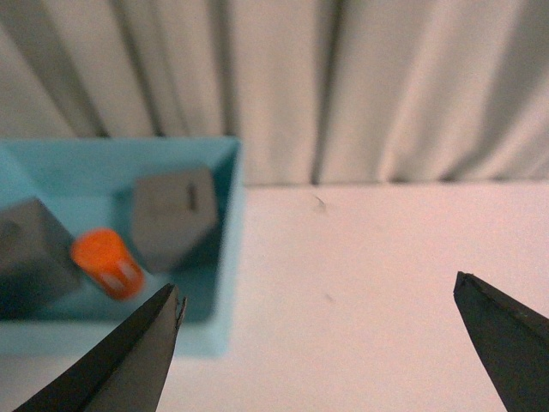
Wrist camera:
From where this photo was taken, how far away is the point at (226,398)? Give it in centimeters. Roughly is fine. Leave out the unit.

33

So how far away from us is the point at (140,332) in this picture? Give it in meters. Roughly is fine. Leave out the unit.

0.08

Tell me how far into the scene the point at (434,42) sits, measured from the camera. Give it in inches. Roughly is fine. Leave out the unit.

13

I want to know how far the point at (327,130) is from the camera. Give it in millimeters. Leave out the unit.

431

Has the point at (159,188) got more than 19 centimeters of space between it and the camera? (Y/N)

Y.

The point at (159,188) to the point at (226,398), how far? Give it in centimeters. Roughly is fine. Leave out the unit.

23

